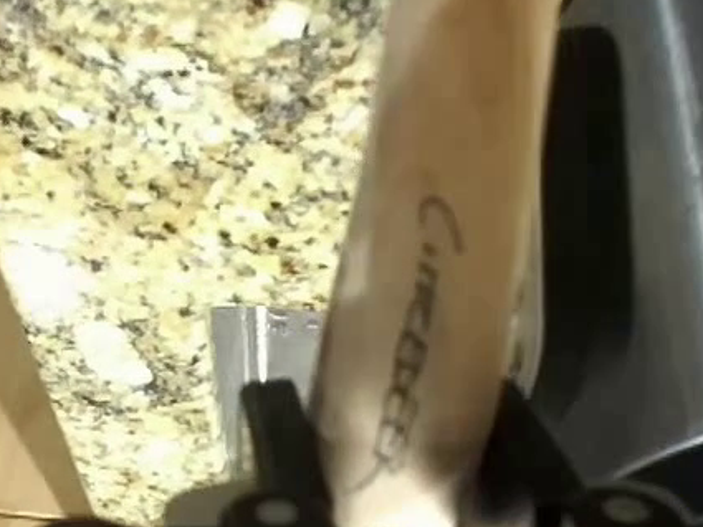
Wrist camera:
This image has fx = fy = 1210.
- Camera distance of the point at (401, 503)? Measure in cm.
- 15.0 centimetres
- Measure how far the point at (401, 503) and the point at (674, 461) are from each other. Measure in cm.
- 9.5 centimetres
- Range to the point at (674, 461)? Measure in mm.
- 230 millimetres
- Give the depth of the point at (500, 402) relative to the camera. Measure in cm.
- 16.2 centimetres
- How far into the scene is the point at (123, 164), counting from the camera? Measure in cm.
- 46.2 centimetres
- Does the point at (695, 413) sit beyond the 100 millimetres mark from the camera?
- Yep
